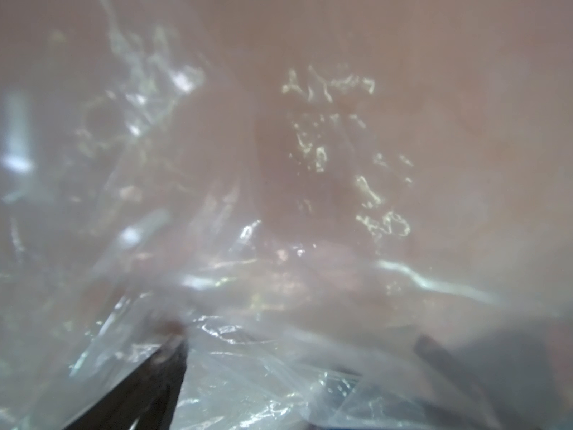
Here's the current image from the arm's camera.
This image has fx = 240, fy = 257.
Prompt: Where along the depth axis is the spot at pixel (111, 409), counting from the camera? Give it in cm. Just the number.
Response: 6.5

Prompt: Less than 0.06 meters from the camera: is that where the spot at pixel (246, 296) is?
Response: No.

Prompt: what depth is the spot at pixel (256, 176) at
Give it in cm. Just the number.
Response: 6.9

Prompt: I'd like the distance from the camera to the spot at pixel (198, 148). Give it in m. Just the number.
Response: 0.063

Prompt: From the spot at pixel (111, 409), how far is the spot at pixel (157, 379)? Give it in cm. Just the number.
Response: 1.5

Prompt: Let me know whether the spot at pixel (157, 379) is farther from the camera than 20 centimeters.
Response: No.

